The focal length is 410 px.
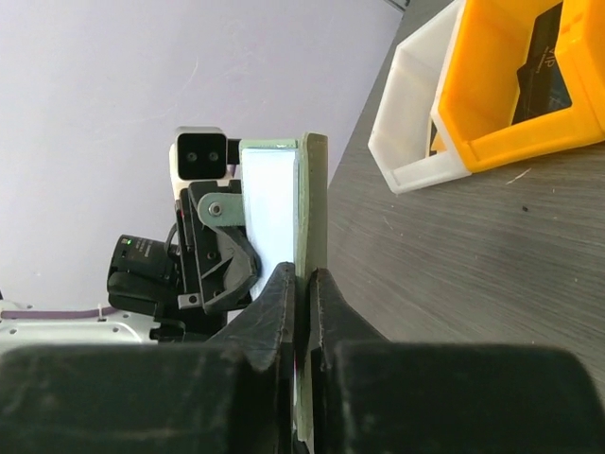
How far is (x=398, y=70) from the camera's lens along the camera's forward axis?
0.486 m

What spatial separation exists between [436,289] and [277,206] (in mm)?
237

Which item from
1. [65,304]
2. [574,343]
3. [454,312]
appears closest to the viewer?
[574,343]

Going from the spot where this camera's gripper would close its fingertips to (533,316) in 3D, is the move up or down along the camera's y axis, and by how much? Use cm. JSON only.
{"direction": "down", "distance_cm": 4.8}

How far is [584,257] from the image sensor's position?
27.4 cm

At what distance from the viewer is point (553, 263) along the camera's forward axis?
0.294 meters

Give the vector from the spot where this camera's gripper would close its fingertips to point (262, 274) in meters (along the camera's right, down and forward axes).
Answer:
(-0.025, 0.011, 0.095)

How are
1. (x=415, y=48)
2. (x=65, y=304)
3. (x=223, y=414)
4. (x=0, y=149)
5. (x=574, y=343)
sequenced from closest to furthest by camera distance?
1. (x=223, y=414)
2. (x=574, y=343)
3. (x=415, y=48)
4. (x=0, y=149)
5. (x=65, y=304)

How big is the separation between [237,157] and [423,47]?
0.889 ft

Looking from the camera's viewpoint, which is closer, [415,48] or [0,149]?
[415,48]

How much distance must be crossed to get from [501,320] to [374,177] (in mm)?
324

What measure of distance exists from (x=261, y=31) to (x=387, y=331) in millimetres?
582

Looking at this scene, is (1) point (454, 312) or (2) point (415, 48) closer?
(1) point (454, 312)

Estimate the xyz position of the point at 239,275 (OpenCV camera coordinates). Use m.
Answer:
(-0.039, 0.030, 0.256)

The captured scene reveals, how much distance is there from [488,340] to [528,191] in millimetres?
129

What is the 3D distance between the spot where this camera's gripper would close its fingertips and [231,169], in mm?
238

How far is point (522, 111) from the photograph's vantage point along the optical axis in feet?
1.192

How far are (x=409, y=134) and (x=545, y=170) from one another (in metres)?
0.180

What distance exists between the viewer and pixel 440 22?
430 millimetres

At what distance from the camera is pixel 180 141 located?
332 millimetres

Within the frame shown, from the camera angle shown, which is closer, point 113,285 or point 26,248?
point 113,285

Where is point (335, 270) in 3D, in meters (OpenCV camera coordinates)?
(0.049, 0.065, 0.607)

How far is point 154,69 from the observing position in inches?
27.82

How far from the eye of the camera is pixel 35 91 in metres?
0.665

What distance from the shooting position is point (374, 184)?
1.939ft

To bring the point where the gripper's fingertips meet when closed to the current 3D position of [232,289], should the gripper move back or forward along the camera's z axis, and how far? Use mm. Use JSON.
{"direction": "forward", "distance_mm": 115}

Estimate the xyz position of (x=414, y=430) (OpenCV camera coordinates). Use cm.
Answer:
(0.8, 1.5, 3.0)
